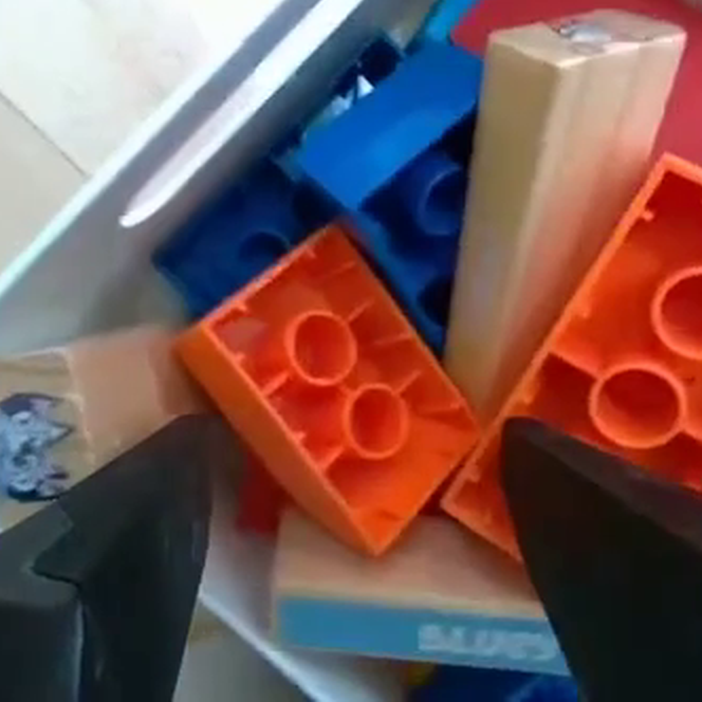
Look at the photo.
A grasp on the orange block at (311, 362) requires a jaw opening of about 3.3 cm.
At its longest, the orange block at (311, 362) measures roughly 4.7 cm.
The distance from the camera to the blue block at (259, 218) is 12.9 cm.
